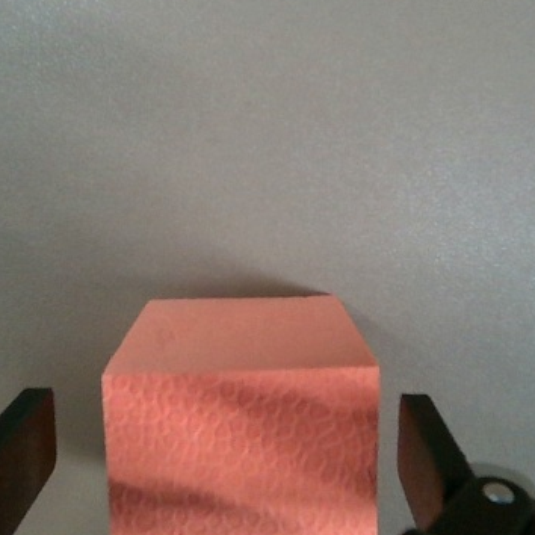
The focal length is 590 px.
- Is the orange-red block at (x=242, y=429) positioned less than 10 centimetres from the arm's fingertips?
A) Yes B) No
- A) Yes
